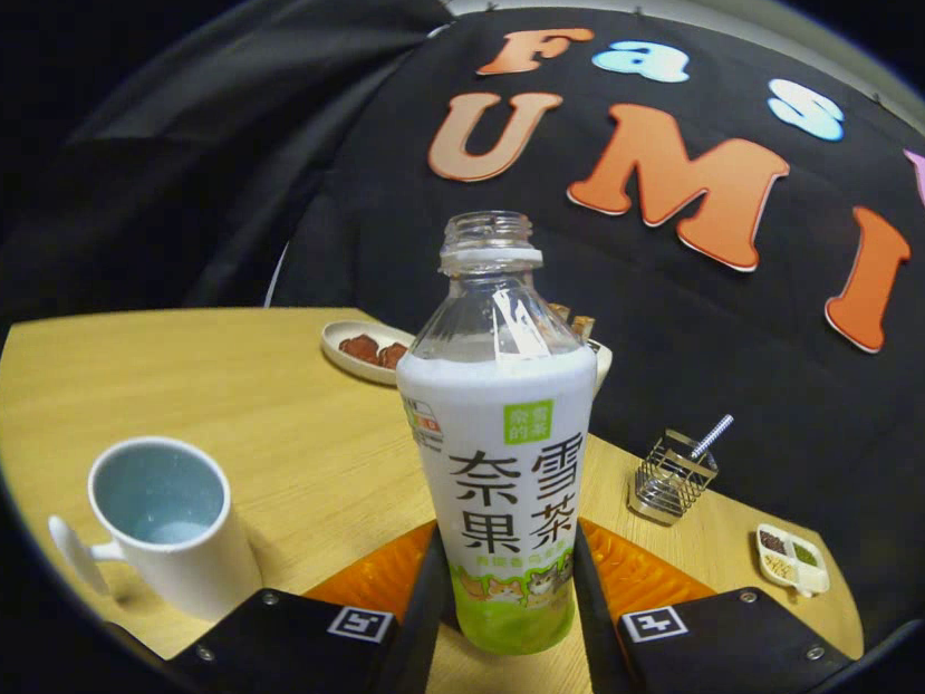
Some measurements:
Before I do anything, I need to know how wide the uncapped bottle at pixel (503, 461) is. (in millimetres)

About 47 millimetres.

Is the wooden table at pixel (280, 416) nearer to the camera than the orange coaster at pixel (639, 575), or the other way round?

The orange coaster.

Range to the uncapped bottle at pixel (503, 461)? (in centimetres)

About 8.8 centimetres.

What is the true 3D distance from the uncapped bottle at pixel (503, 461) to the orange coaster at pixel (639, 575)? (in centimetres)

About 6.5 centimetres.

